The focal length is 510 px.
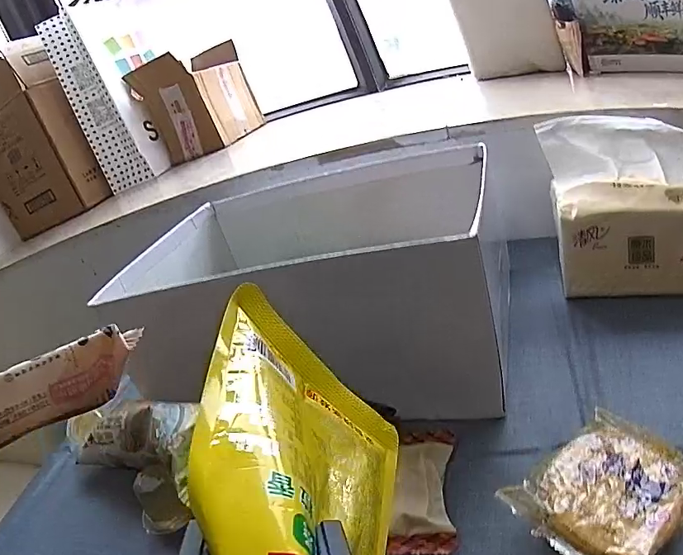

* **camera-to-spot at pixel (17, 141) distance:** 831 mm
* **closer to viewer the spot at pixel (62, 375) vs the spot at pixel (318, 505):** the spot at pixel (318, 505)
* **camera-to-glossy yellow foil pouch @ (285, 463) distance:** 104 mm
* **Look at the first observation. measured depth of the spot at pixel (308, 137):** 672 mm
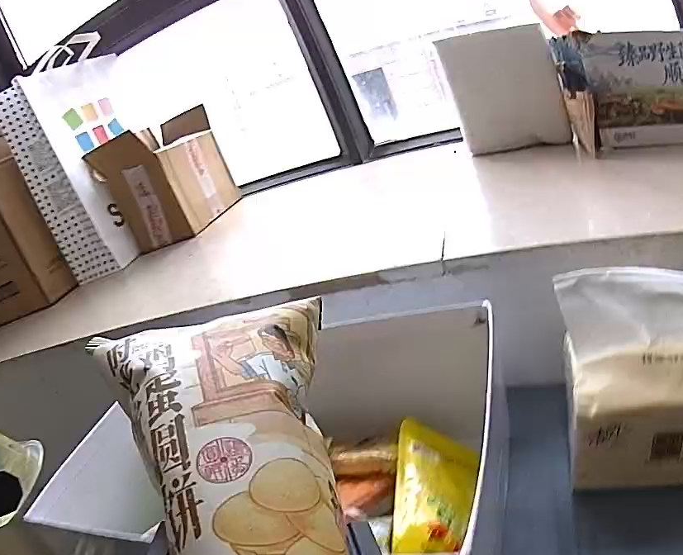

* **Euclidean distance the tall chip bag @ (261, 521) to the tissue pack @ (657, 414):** 279 mm
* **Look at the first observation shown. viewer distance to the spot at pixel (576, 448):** 232 mm
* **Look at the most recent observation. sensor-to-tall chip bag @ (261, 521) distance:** 82 mm
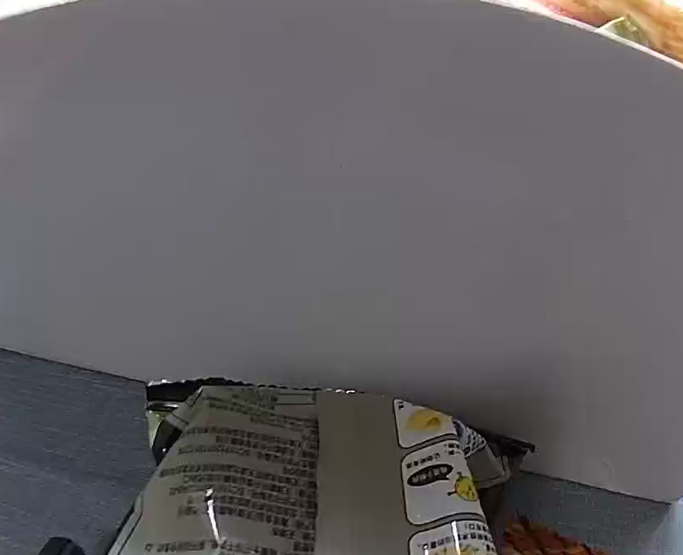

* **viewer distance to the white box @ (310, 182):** 97 mm
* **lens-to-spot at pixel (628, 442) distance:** 121 mm
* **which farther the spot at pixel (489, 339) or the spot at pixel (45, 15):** the spot at pixel (489, 339)
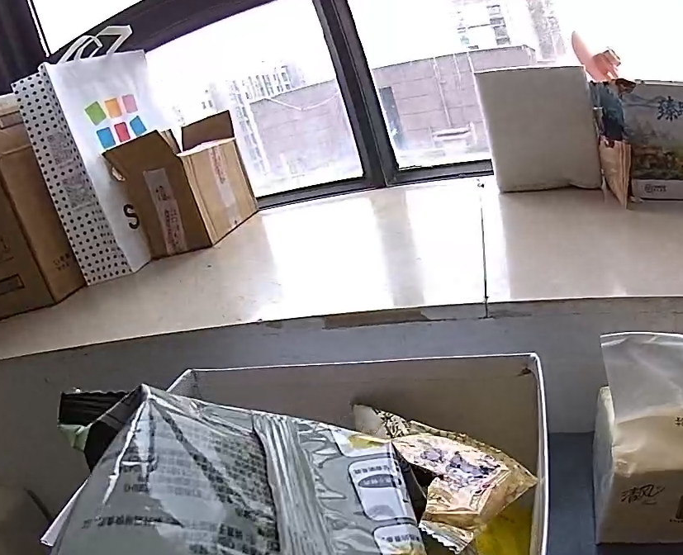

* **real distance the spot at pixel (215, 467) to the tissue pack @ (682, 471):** 304 mm
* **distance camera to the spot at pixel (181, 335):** 489 mm
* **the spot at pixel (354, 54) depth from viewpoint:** 868 mm
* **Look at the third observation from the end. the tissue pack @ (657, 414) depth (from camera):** 262 mm
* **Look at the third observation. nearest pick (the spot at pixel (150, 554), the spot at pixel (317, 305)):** the spot at pixel (150, 554)
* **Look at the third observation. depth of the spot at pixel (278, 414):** 103 mm
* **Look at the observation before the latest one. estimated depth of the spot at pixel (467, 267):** 101 mm
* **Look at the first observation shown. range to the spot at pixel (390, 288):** 276 mm
